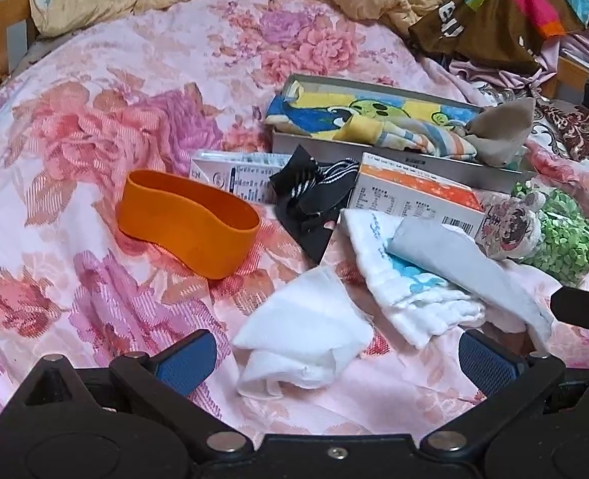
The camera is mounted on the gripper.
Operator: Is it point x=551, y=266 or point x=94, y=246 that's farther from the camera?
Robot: point x=551, y=266
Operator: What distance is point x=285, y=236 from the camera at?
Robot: 29.0 cm
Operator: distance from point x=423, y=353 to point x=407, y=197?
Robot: 15.9 cm
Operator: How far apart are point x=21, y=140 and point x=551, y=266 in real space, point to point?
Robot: 50.4 cm
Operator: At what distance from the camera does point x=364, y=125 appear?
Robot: 40.0 cm
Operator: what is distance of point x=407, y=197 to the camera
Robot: 33.1 cm
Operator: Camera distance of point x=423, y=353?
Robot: 21.7 cm
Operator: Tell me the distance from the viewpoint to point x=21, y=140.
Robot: 22.3 cm
